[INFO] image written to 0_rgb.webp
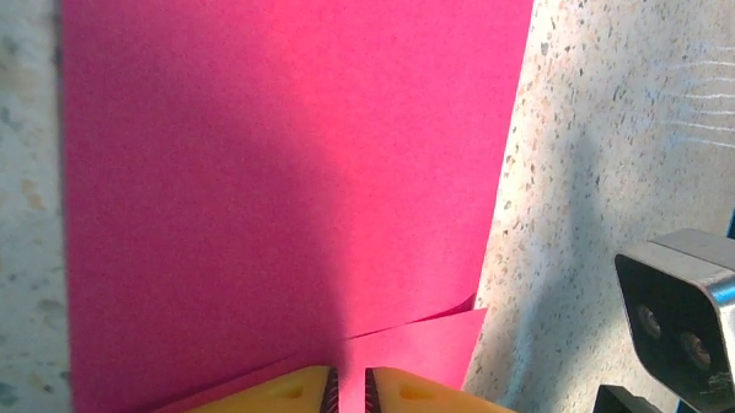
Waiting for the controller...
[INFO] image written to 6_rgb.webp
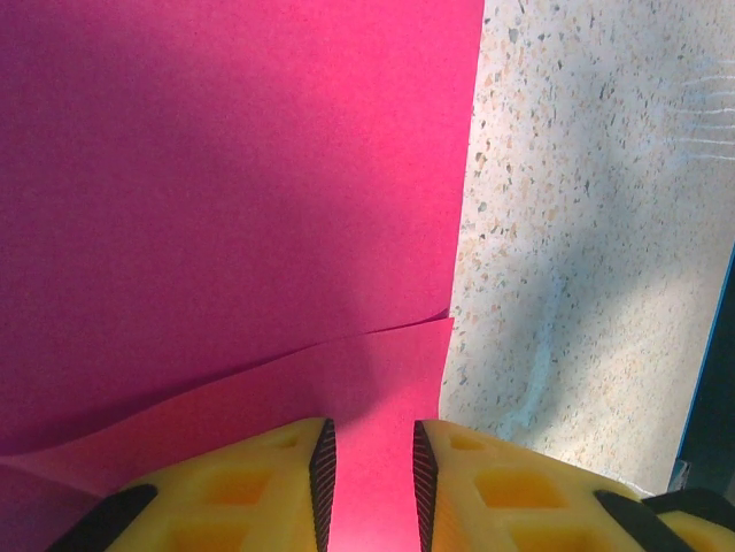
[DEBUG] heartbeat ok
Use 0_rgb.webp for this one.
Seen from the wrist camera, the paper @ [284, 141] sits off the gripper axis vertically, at 1.9 inches up.
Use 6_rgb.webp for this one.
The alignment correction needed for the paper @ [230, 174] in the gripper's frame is 0.9 inches left and 2.2 inches up.
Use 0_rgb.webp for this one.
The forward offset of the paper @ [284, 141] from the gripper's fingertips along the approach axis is 0.2 inches.
